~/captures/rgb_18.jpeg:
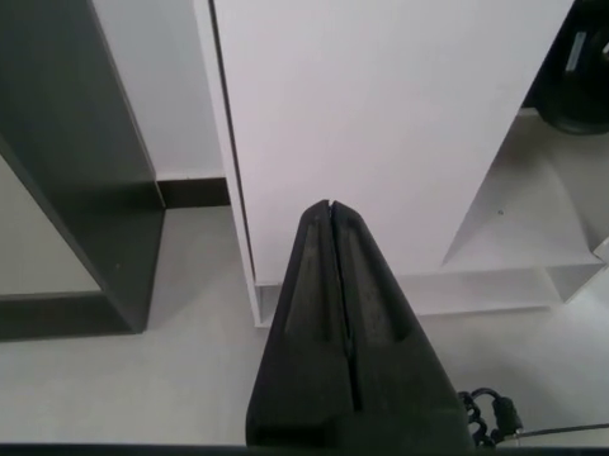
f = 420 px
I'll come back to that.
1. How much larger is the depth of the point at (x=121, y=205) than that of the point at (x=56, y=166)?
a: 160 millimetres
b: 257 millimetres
a
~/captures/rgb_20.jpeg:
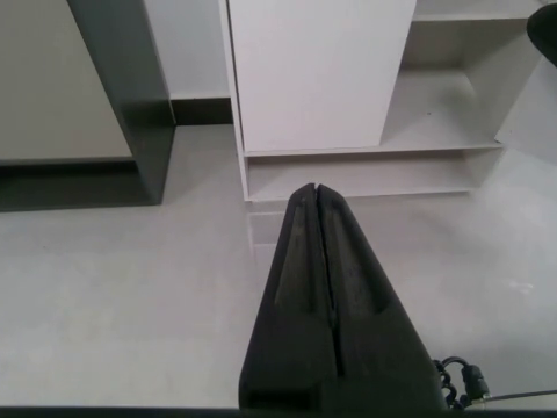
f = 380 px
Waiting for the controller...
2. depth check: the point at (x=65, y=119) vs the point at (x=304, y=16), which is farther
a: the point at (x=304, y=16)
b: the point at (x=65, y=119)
b
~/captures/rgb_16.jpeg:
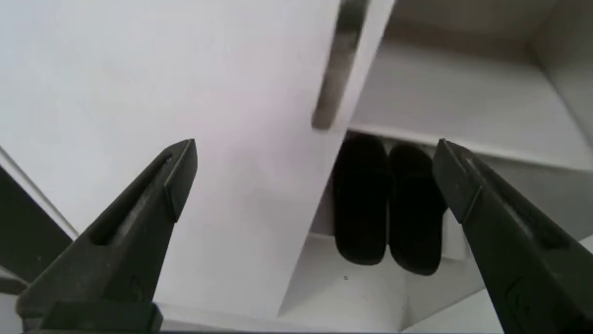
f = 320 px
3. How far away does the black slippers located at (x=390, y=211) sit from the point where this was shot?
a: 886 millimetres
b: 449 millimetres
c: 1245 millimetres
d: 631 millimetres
b
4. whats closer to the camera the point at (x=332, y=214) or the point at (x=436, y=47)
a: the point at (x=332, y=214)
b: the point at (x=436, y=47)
b
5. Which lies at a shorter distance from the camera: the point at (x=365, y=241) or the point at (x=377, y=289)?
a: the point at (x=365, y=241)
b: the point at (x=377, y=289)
a
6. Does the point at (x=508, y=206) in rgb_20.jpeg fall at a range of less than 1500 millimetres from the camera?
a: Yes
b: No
a
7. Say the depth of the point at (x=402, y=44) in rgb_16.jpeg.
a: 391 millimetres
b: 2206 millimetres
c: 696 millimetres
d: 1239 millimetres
a
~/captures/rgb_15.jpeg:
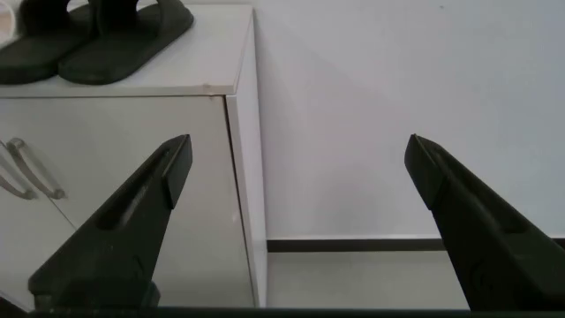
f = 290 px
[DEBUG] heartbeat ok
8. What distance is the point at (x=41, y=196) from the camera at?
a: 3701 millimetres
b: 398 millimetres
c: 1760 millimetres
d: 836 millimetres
b
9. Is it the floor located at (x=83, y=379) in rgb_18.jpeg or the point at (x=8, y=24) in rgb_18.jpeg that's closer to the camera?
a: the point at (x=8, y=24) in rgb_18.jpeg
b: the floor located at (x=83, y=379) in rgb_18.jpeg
a
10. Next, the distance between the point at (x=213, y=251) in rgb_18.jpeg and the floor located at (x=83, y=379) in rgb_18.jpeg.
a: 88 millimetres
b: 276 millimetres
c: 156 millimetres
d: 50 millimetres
b
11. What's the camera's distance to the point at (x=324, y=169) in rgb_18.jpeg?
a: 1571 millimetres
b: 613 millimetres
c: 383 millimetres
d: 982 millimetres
c
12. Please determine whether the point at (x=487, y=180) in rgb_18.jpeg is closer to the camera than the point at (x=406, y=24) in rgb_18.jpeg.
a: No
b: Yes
a
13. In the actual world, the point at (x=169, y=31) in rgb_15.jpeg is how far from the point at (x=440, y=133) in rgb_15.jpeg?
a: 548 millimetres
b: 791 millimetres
a
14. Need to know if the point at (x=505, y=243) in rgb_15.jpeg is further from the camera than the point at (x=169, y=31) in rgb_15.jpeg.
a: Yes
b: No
b
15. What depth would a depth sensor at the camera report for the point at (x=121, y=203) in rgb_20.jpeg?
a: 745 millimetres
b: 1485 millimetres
a
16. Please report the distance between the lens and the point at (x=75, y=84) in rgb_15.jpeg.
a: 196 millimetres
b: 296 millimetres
b
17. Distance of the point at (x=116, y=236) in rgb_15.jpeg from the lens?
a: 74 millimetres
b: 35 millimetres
a
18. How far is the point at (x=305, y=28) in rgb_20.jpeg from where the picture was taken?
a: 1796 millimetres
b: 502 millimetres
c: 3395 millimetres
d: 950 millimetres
b
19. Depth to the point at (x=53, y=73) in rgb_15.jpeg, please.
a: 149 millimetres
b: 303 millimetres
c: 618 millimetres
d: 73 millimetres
b
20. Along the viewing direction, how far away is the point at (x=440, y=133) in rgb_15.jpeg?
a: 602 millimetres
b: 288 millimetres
a
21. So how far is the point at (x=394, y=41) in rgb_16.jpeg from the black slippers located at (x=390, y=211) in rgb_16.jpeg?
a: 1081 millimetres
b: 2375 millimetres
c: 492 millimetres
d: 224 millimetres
d
